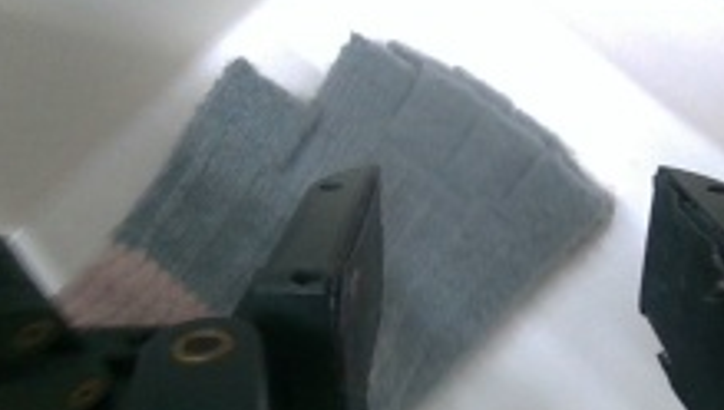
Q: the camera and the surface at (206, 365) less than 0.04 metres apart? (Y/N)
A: N
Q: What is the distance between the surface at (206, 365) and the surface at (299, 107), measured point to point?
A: 0.167 metres
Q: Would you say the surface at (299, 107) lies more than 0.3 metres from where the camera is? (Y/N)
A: N
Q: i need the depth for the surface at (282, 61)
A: 0.253 metres
